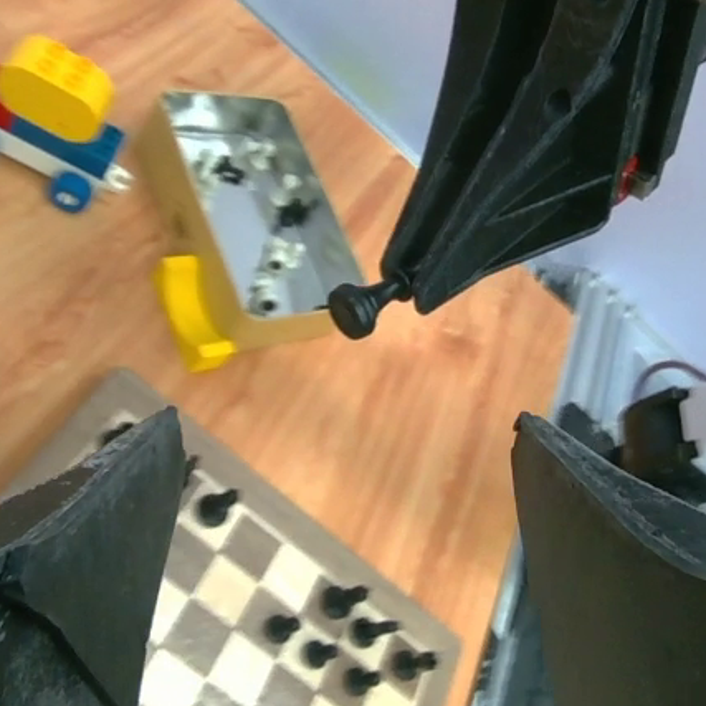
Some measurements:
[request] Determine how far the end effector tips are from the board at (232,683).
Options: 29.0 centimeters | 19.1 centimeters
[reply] 29.0 centimeters
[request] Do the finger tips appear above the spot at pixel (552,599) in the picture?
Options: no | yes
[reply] yes
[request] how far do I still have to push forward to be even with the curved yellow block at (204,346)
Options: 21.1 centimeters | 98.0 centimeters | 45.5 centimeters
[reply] 21.1 centimeters
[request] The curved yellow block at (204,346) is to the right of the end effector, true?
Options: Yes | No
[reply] No
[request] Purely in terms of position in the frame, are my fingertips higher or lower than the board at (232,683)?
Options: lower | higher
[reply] higher
